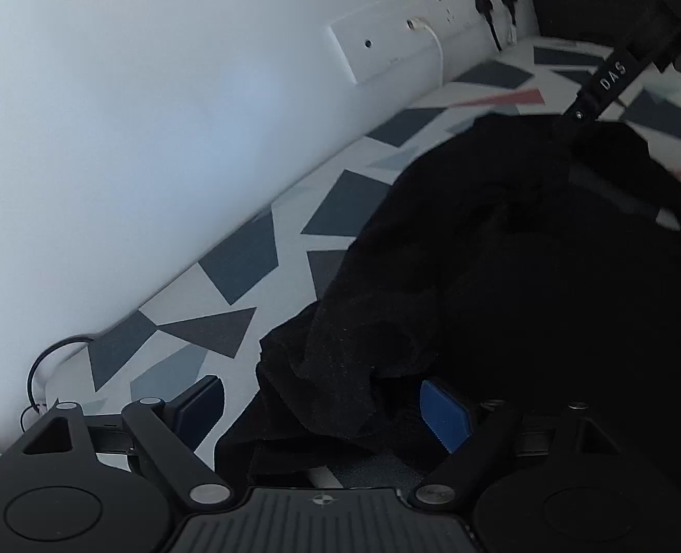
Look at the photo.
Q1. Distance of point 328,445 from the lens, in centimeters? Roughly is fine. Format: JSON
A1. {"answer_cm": 21}

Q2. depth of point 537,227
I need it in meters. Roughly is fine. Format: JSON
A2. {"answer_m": 0.25}

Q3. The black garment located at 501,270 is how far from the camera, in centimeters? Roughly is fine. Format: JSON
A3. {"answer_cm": 24}

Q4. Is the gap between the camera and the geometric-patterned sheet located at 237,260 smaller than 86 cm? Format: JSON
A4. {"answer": true}

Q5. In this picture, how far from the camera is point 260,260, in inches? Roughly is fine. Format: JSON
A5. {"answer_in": 15}

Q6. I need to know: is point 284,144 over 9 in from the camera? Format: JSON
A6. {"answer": true}

